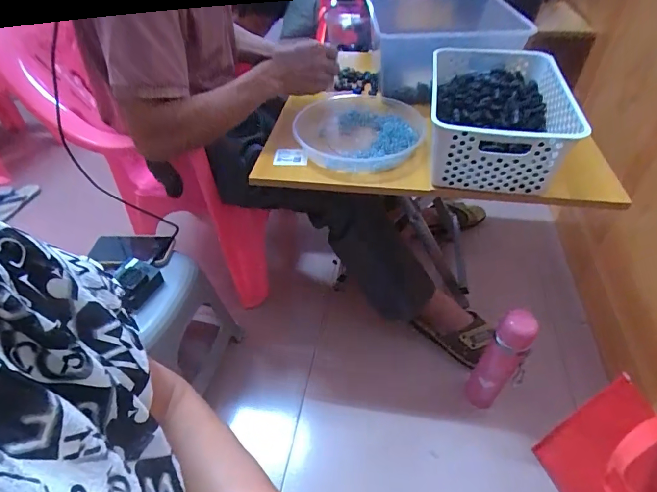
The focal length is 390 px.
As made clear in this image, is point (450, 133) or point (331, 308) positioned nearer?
point (450, 133)

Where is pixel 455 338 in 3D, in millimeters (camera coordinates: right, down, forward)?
(306, 223, 943)

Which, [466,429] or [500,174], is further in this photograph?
[466,429]

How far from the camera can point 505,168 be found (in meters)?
0.551

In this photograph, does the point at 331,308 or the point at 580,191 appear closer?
the point at 580,191

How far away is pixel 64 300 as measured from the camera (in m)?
0.231

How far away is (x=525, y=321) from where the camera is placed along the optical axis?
0.684 metres

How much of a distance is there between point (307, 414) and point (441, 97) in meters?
0.732

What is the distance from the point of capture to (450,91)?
69.4 cm

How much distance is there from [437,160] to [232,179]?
47.0cm

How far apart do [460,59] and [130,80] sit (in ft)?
1.810

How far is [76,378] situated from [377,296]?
0.869 meters

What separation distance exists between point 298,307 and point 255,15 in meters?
1.369

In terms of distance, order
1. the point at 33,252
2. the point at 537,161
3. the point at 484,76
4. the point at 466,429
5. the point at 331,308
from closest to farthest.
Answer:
the point at 33,252
the point at 537,161
the point at 484,76
the point at 466,429
the point at 331,308

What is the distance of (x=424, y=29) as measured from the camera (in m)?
0.695

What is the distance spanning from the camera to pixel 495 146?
21.41 inches

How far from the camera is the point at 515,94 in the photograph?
627 mm

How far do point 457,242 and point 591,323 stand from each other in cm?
44.4

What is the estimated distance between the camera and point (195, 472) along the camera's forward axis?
0.968 ft

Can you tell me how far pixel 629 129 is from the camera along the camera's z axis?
3.123ft

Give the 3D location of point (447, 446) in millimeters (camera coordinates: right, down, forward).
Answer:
(249, 421, 821)

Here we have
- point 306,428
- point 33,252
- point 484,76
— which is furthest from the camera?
point 306,428

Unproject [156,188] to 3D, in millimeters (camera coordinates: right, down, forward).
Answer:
(-421, -141, 960)
